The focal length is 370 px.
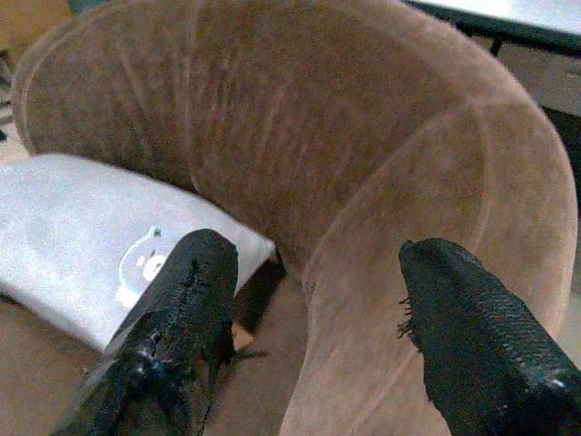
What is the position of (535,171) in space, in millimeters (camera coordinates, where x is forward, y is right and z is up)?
(312, 207, 39)

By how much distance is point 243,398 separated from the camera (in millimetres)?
451

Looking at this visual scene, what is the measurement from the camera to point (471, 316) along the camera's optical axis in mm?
68

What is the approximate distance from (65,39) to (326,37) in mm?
431

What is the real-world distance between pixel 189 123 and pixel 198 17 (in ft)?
0.55

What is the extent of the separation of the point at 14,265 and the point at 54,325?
0.10 metres

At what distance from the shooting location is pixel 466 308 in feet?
0.23

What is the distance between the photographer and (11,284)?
407 mm

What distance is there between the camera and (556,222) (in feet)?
0.95

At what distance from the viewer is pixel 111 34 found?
0.60 meters

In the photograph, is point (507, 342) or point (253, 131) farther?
point (253, 131)

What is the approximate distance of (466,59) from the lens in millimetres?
399

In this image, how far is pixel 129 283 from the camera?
1.242 ft

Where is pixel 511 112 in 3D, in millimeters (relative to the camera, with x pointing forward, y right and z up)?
(351, 211, 101)

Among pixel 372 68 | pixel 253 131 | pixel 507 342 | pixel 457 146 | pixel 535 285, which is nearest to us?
pixel 507 342

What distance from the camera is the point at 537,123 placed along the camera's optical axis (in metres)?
0.35

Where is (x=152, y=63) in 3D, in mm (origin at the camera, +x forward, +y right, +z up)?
(608, -232, 256)

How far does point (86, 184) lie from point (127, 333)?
47.7 cm

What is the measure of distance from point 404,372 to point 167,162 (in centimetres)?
56.6

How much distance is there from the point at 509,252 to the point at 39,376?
19.86 inches

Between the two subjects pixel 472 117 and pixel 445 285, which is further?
pixel 472 117

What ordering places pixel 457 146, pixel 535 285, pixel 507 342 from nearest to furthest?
1. pixel 507 342
2. pixel 535 285
3. pixel 457 146

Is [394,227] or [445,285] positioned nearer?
[445,285]
